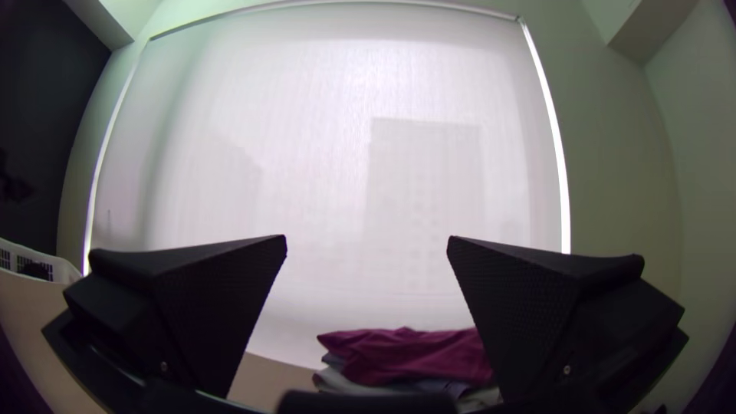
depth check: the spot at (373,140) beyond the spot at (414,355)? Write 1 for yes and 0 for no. 1
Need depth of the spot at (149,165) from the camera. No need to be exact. Approximately 75 cm.
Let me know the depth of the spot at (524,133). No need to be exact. It's about 71 cm away.
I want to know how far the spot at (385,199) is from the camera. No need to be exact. The depth is 68 cm.
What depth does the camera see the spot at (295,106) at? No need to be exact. It's roughly 76 cm from the lens.
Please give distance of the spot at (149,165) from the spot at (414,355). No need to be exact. Around 105 cm.
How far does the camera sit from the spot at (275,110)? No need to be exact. Around 76 cm.
